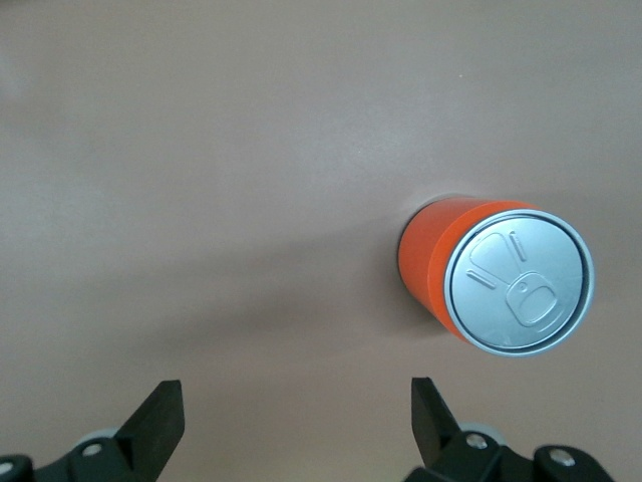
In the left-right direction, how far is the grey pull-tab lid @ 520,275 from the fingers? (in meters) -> Right: 0.23 meters
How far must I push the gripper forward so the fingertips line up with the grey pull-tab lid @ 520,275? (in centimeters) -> About 25 centimeters
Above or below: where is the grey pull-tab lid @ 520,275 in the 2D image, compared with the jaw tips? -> Above
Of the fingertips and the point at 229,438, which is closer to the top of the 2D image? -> The fingertips
